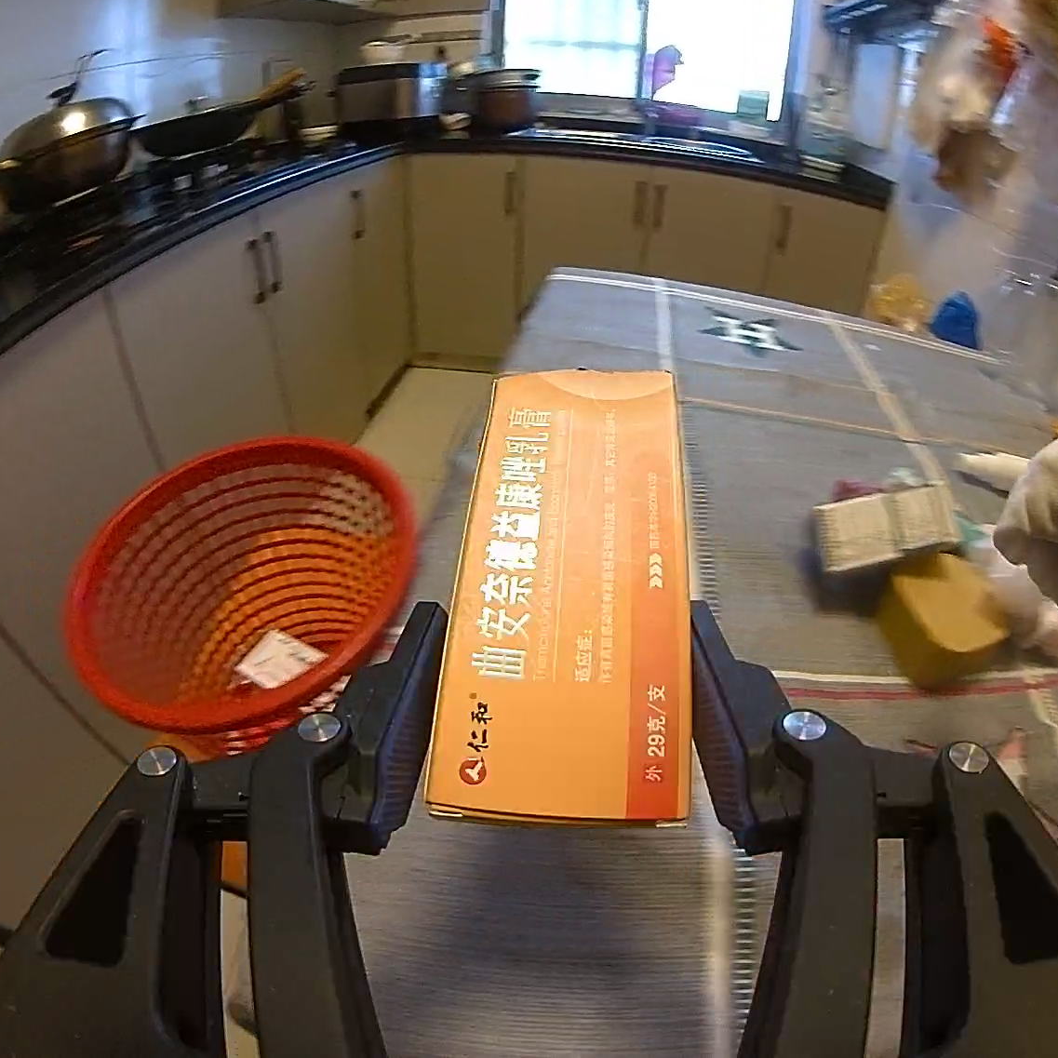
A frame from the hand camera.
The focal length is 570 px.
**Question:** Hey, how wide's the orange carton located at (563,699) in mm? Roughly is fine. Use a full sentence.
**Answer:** In reality, the orange carton located at (563,699) is 45 millimeters wide.

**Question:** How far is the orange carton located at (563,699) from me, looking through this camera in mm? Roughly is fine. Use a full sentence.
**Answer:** Seen from the camera, the orange carton located at (563,699) lies at a depth of 93 millimeters.

